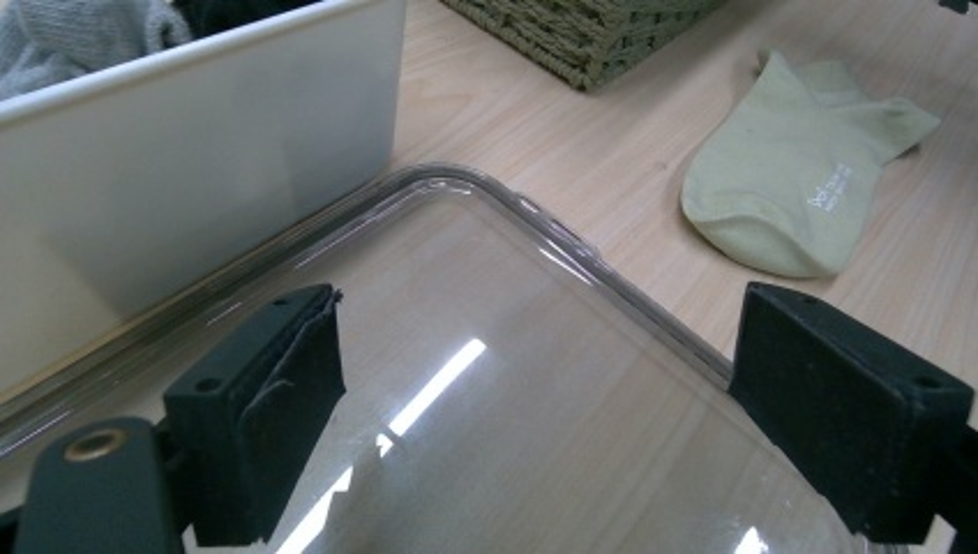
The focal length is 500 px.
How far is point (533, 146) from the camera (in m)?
0.218
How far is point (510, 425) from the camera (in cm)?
14.6
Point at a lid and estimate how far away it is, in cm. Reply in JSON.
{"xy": [538, 432], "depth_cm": 14.6}
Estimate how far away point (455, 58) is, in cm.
24.5
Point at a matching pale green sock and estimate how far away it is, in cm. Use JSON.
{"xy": [783, 176], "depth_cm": 23.3}
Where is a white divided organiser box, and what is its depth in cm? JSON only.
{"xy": [178, 153], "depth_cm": 11.5}
